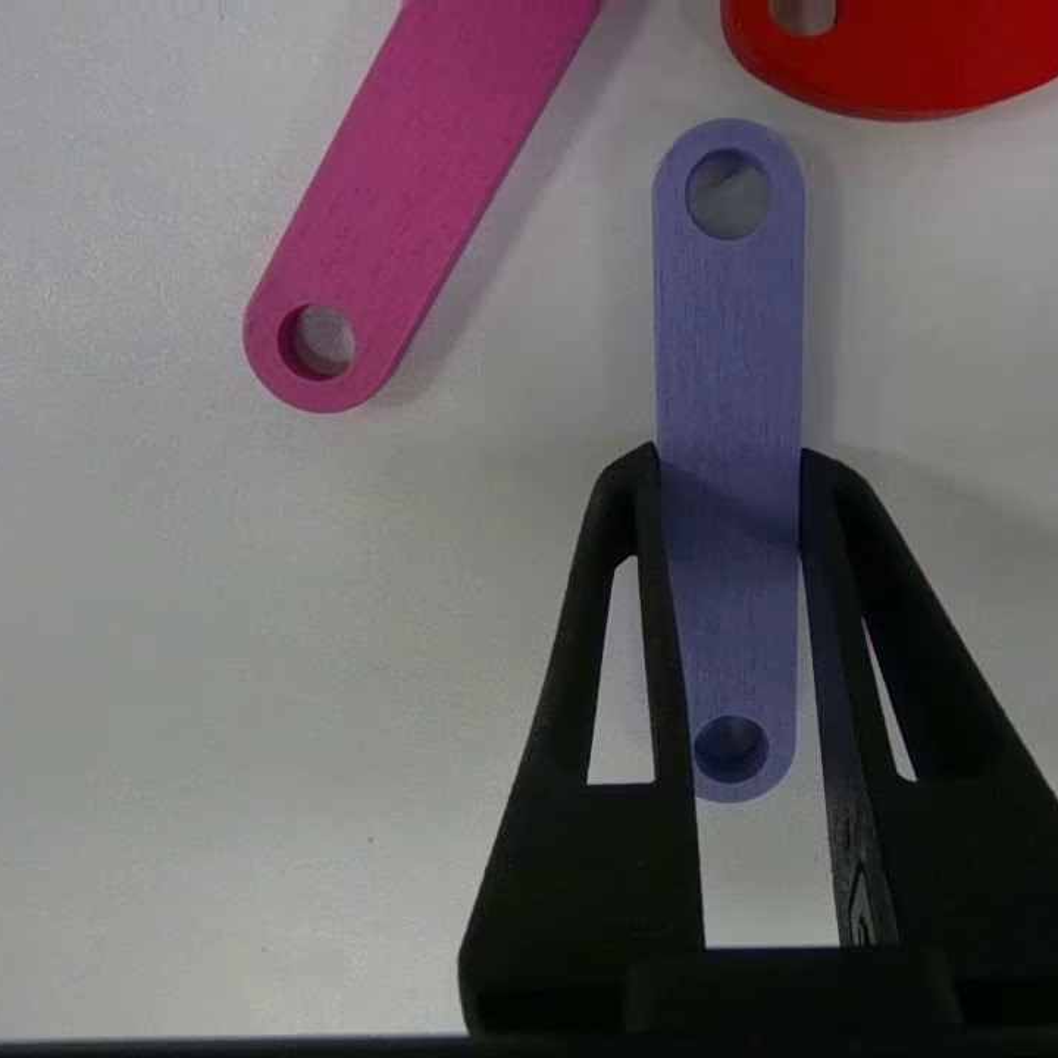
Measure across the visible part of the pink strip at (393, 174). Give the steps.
Real size ≈ 1.7 cm
Edges: (332, 140), (477, 221)
Apparent size = √((477 - 332)² + (221 - 140)²) = 166 px
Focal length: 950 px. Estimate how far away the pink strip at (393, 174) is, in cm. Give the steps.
Distance = focal length × real size / apparent size = 950 × 1.7 / 166 = 9.7 cm
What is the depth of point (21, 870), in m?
0.128
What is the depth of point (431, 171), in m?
0.099
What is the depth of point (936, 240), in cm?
10.8
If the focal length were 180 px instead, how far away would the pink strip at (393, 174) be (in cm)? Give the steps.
Distance = focal length × real size / apparent size = 180 × 1.7 / 166 = 1.8 cm
